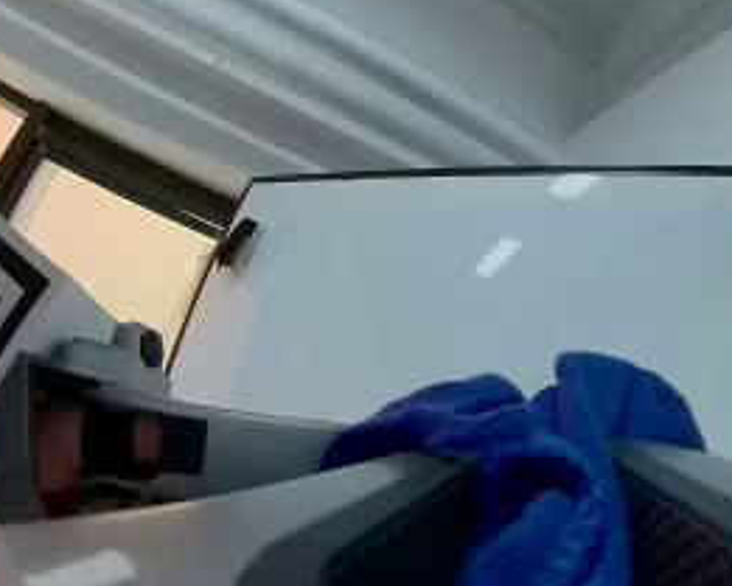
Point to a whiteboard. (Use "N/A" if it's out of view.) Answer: 517,301
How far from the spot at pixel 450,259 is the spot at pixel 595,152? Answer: It comes to 100.9 cm.
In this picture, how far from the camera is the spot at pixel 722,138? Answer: The camera is 78.4 cm from the spot at pixel 722,138.
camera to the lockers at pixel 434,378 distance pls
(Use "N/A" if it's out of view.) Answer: N/A
